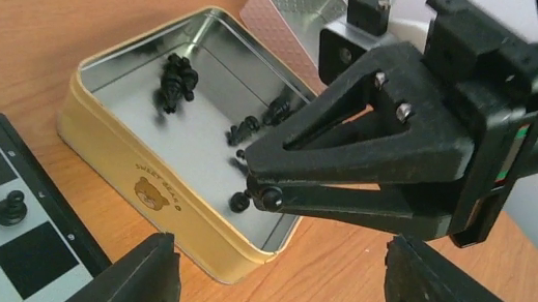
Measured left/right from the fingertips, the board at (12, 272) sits 14.0 centimeters left.
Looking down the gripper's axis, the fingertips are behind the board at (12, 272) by 8.1 centimeters.
